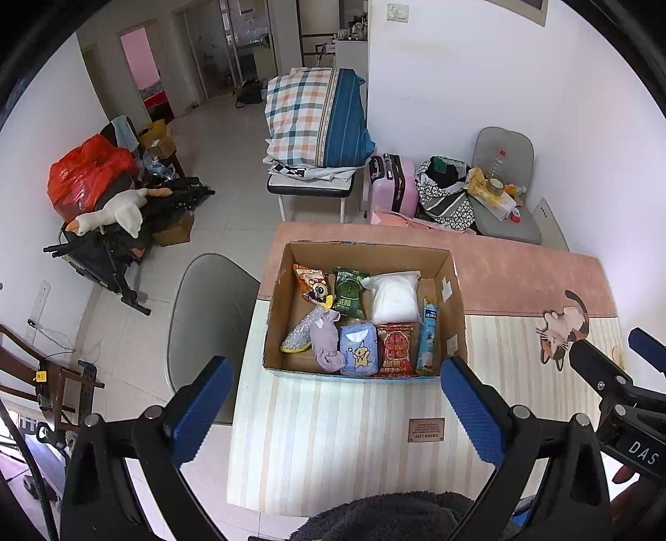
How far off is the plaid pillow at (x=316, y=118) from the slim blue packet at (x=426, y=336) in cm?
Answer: 109 centimetres.
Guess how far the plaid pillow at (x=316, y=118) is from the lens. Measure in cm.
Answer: 104 centimetres.
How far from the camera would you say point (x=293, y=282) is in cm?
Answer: 55 centimetres.
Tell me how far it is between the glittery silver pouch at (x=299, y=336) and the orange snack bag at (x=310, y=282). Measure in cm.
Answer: 11 centimetres.
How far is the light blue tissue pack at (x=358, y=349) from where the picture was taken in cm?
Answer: 47 centimetres.
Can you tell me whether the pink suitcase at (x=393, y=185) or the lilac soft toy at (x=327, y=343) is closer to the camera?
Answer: The lilac soft toy.
